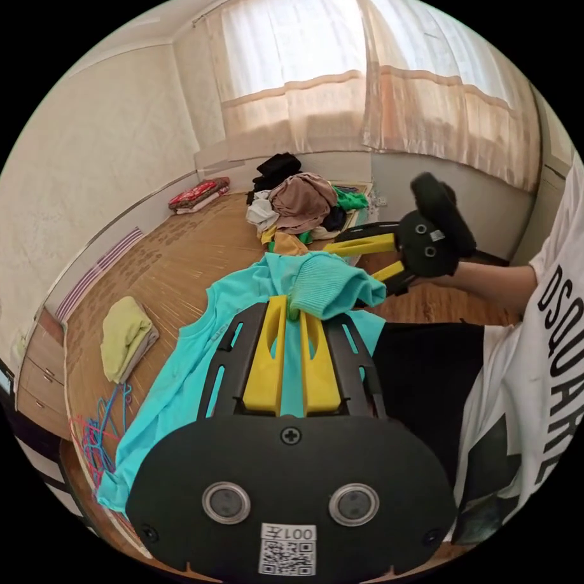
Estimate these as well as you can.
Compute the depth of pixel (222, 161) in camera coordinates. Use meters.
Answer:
That's 1.540 meters.
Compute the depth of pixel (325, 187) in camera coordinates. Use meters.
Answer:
That's 0.642 meters.
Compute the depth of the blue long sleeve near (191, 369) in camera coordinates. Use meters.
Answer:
That's 0.373 meters.
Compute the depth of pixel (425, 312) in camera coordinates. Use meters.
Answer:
That's 0.964 meters.
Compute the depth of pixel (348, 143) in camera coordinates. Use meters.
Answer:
That's 1.011 meters.
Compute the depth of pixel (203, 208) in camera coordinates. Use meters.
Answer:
That's 1.454 meters.
